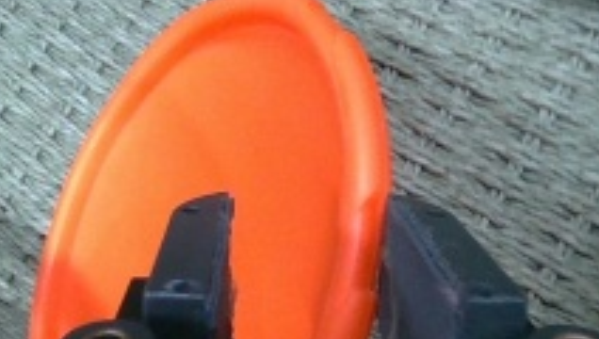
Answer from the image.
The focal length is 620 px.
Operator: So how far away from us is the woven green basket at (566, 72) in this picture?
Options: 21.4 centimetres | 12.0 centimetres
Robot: 21.4 centimetres
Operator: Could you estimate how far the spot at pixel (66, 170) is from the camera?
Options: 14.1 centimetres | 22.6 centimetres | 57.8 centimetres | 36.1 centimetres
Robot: 22.6 centimetres
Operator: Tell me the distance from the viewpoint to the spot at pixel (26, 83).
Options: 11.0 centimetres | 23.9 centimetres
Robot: 23.9 centimetres
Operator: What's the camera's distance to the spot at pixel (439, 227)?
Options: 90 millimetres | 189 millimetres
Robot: 90 millimetres
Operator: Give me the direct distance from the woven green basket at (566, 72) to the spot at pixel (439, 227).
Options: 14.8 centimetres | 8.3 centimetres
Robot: 14.8 centimetres
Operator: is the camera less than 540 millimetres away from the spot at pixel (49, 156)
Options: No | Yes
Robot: Yes
